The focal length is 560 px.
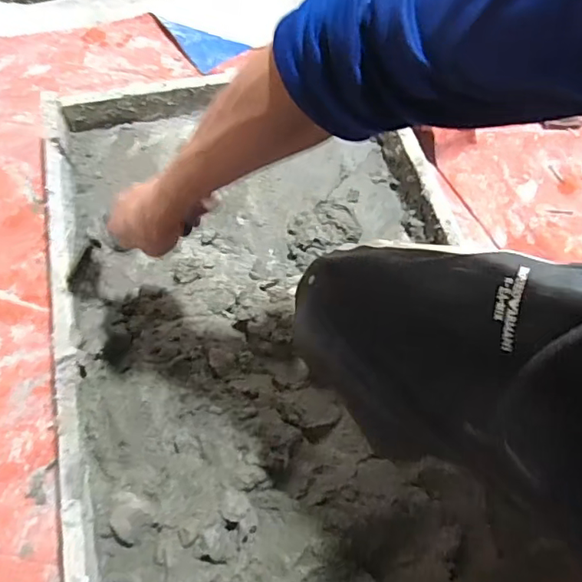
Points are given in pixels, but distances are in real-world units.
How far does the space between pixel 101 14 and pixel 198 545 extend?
3.093 ft

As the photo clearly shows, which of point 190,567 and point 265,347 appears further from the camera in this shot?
point 265,347

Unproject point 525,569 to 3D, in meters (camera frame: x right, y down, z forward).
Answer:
(0.240, 0.278, 0.598)

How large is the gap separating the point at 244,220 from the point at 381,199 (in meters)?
0.21

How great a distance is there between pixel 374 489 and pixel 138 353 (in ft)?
1.05

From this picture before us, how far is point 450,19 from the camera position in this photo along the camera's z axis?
0.801 feet

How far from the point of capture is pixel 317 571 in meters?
0.62

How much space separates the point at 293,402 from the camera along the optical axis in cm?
67.4

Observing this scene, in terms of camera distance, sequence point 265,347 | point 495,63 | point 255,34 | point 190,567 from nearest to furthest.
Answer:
point 495,63
point 190,567
point 265,347
point 255,34

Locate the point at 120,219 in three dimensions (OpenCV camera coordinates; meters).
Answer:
(-0.156, -0.069, 0.513)

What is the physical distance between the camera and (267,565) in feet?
2.04

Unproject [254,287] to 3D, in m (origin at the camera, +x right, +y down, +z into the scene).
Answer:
(-0.047, -0.009, 0.744)

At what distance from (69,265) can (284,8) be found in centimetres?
77.3

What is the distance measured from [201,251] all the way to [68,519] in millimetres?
355

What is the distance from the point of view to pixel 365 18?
281mm

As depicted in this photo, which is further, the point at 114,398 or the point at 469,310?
the point at 114,398

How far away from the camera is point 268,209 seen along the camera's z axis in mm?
833

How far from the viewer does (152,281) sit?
29.43 inches

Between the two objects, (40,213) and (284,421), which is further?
(40,213)

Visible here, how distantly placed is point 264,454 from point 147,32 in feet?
2.64

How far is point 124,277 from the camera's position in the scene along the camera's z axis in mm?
773

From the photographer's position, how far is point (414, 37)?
0.26 metres

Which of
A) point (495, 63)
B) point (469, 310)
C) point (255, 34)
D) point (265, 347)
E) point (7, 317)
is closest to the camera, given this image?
point (495, 63)
